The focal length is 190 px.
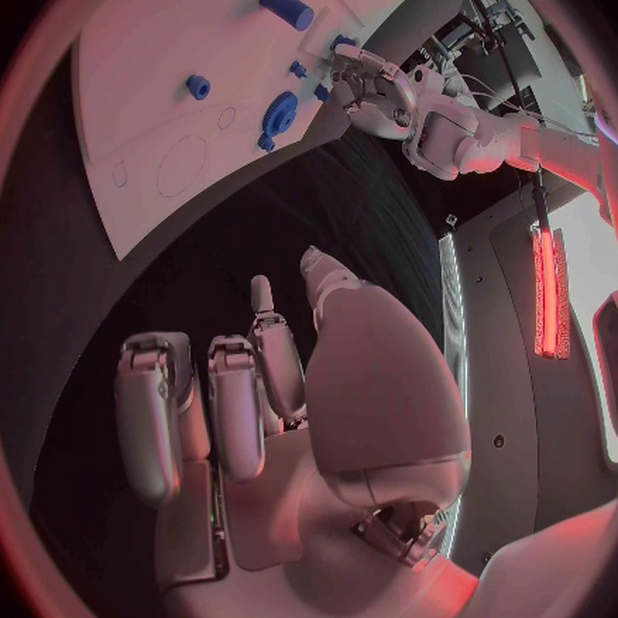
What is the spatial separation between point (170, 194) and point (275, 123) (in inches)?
6.28

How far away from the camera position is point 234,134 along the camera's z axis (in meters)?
0.190

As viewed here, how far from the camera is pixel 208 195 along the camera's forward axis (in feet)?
0.827

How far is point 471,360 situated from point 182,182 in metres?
1.767

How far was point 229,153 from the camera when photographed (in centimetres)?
20.9

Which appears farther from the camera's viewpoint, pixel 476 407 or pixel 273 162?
pixel 476 407

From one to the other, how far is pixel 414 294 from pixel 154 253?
59.86 inches

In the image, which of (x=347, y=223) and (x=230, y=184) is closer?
(x=230, y=184)

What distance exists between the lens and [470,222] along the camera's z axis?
1956 mm

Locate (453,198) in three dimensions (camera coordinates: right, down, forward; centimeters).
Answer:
(199.5, -126.0, 202.8)

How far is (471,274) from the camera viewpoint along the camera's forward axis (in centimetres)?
155.4

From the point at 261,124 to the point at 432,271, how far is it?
83.75 inches

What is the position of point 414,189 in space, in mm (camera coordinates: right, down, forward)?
(1506, -1399, 2312)

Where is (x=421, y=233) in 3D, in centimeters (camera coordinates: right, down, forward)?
(130.3, -71.9, 193.6)

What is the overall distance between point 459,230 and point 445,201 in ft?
1.286

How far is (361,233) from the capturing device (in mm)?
1087

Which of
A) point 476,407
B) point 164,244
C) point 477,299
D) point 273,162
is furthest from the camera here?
point 477,299

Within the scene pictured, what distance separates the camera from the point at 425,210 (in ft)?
7.770

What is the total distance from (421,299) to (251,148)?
5.032 ft

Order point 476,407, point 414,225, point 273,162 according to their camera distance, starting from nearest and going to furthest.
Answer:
point 273,162
point 476,407
point 414,225

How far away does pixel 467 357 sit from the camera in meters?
1.181

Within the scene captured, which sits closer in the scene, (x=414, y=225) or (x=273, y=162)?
(x=273, y=162)

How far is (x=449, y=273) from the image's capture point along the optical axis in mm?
1893
